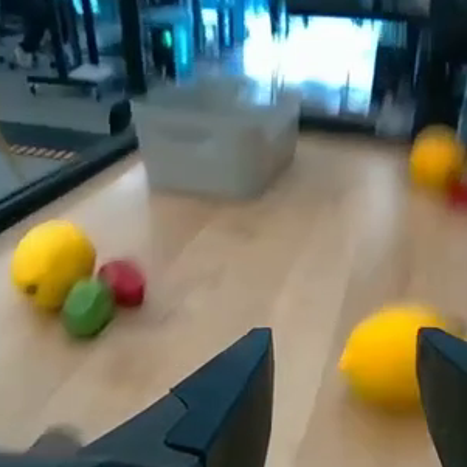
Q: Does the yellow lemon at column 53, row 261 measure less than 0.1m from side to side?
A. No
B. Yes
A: B
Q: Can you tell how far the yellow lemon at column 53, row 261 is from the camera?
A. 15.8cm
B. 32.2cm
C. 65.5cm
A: B
